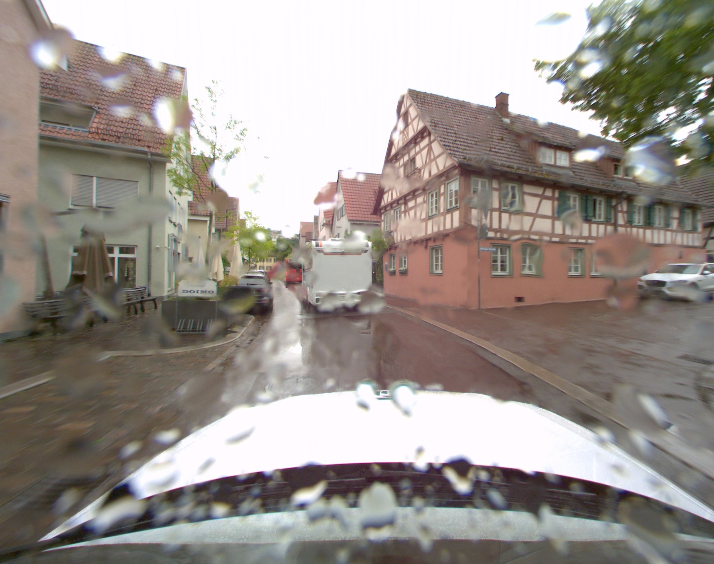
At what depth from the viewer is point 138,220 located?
14.6m

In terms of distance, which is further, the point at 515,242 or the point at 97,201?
the point at 97,201

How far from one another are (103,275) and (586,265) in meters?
18.1

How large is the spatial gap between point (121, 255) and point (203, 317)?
8.85m

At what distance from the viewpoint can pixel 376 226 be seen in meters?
28.1

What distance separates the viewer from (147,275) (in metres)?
14.8

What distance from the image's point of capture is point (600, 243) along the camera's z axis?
13691mm

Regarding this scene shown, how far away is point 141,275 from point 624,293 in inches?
878

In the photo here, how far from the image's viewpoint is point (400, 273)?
1744 cm

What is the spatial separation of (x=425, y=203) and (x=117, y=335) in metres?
12.1

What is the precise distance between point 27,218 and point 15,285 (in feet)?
4.74

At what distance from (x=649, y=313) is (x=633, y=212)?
7.78 meters

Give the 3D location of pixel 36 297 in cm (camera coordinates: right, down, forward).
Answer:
(-710, 32, 774)

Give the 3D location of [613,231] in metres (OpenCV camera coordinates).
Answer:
(12.34, -2.37, 14.02)

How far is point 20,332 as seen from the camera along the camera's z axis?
7440mm

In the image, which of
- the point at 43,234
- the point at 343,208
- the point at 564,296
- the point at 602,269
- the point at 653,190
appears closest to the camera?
the point at 43,234

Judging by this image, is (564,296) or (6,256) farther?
(564,296)

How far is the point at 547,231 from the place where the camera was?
12867 millimetres

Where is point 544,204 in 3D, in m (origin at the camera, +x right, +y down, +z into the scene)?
(8.09, -3.26, 12.78)

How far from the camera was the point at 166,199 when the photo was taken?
49.9 feet

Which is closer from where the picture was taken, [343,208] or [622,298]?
[622,298]

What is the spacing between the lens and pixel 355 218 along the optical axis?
27453mm

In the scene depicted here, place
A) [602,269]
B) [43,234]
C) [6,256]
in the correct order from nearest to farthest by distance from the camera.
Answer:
[6,256] < [43,234] < [602,269]
